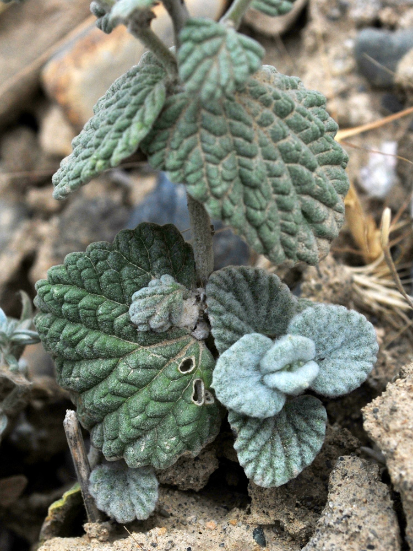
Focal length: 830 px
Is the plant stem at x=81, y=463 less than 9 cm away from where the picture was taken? no
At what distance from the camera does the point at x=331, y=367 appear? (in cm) 12.5 cm
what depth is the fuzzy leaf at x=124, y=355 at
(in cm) 12.9 cm
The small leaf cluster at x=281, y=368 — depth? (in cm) 12.1 cm
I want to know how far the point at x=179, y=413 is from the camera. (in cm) 12.6 cm
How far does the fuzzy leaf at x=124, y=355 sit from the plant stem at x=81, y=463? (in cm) 2.1 cm
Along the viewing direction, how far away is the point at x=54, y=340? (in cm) 13.0 cm
